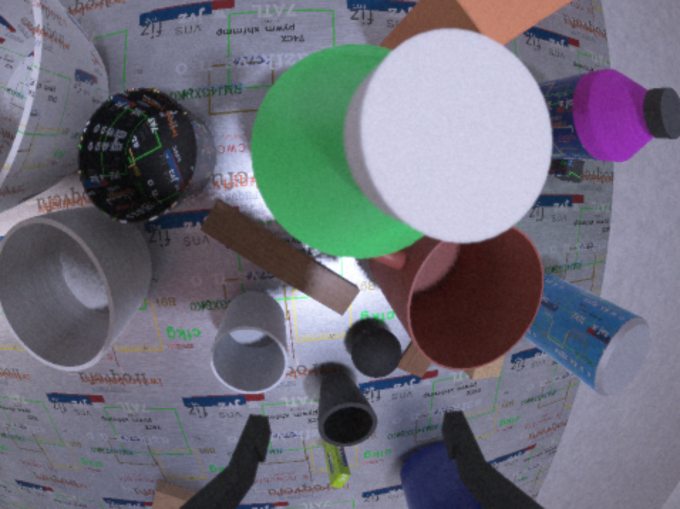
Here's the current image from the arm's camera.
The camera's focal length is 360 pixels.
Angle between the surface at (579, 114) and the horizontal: 90°
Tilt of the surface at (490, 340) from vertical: 2°
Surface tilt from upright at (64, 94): 4°
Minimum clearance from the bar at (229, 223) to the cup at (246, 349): 1.8 cm
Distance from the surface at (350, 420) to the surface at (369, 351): 6.9 cm
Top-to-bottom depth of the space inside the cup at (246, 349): 5.8 cm
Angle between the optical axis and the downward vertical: 17°
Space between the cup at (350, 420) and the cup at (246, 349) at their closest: 4.7 cm
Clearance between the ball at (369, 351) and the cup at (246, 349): 5.2 cm
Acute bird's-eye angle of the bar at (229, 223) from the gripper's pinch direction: 36°
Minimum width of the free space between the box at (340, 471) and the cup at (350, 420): 3.0 cm
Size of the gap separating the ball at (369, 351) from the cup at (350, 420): 1.3 cm
